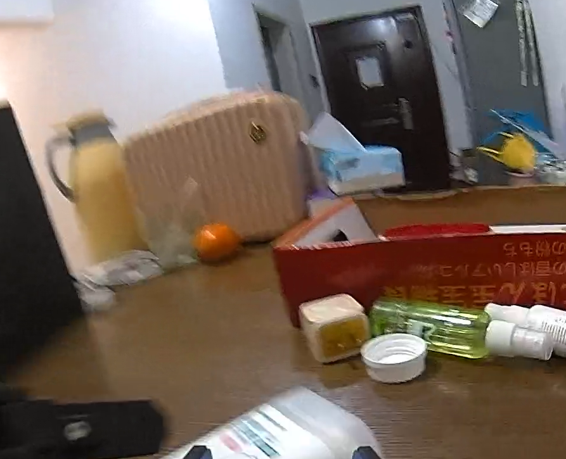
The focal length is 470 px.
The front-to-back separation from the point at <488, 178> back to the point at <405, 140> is 172.7 cm.
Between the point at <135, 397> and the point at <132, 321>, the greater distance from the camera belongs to the point at <132, 321>.
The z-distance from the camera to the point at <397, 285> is 35.0 cm.
